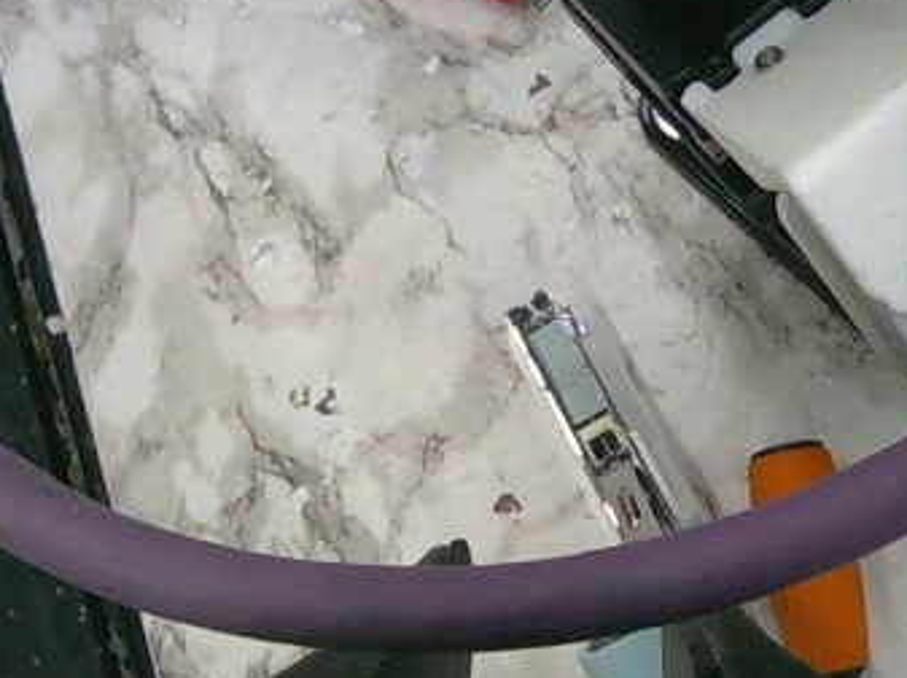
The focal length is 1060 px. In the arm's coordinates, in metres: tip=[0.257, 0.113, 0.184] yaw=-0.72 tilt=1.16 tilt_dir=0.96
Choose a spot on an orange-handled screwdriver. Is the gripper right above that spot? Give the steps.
Orange-handled screwdriver: at (824, 622)
Where the gripper would land: (739, 662)
Gap right in the image: about 0.026 m
Gap up in the image: about 0.008 m
Image right, in the arm's axes = (cos(yaw), sin(yaw)) = (cos(-0.72), sin(-0.72)) = (0.752, -0.659)
Image up, in the arm's axes = (-sin(yaw), cos(yaw)) = (0.659, 0.752)
Move = gap right * image right + gap up * image up = 0.026 * (0.752, -0.659) + 0.008 * (0.659, 0.752) = (0.025, -0.011) m
Goal = tip + move = (0.257, 0.113) + (0.025, -0.011) = (0.282, 0.102) m
Distance to move = sqrt(0.025^2 + (-0.011)^2) = 0.027 m
Lined up (within 0.02 m)? 0.027 >= 0.02, so no
